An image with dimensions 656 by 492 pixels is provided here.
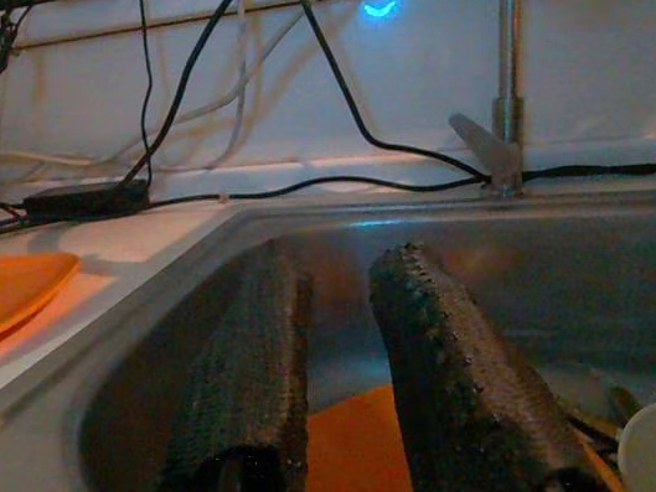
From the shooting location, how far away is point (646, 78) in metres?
0.460

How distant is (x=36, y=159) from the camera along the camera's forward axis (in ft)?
1.958

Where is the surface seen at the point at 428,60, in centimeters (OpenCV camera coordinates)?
(9.6, -18.0, 47.8)

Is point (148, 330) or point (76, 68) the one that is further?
point (76, 68)

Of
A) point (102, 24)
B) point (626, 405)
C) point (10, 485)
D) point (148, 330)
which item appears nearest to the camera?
point (10, 485)

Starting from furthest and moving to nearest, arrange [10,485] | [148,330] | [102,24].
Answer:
[102,24], [148,330], [10,485]

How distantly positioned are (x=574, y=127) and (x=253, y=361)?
1.666 ft

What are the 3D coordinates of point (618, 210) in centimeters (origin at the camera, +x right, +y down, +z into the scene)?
(23.5, -3.0, 41.0)

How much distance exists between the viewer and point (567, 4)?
447 mm

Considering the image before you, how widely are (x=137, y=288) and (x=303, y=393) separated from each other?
0.312 metres

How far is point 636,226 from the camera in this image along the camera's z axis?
40.6cm

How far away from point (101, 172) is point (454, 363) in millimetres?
603

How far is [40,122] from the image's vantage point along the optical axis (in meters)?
0.583

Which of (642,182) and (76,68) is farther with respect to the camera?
(76,68)

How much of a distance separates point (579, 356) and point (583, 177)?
0.549 ft

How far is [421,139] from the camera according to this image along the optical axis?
50.8 cm

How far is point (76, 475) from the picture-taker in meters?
0.188

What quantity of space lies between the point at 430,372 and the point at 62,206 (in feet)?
1.885

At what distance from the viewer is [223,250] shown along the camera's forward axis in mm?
415

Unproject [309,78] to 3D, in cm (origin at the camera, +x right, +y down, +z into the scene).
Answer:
(-2.0, -17.5, 51.0)

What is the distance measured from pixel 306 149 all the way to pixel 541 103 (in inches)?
9.41

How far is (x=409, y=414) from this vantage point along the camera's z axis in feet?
0.247

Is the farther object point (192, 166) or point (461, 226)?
point (192, 166)
